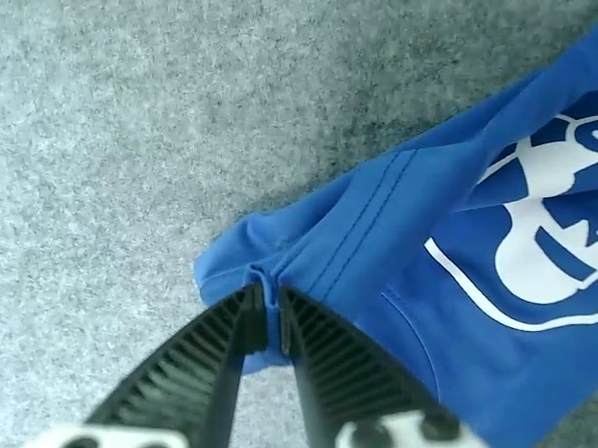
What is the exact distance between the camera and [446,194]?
0.155 metres

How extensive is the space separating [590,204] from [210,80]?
0.579 ft

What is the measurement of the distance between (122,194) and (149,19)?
0.087 m

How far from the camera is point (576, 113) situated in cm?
17.4

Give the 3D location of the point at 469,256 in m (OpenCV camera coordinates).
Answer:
(0.076, 0.015, 0.196)

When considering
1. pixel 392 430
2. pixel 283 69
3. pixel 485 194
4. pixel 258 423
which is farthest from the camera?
pixel 258 423

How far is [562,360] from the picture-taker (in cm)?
19.7

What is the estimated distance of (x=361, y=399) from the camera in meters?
0.087

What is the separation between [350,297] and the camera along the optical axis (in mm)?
148

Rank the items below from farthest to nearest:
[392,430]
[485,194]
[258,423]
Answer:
1. [258,423]
2. [485,194]
3. [392,430]

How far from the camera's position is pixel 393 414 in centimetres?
8.2

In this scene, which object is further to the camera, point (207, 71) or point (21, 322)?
point (21, 322)

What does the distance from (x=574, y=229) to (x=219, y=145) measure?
16.3cm

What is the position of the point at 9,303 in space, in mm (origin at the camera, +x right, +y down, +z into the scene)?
(-166, 45, 249)

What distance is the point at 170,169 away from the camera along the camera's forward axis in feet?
0.725

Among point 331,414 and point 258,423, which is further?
point 258,423

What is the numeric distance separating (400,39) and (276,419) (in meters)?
0.204

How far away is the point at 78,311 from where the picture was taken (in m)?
0.245

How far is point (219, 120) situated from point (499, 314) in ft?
0.520

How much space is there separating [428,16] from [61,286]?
0.233 meters

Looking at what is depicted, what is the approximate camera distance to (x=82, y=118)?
0.221m

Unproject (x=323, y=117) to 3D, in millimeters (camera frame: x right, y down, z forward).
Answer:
(11, -50, 206)

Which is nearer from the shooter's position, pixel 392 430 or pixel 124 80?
pixel 392 430
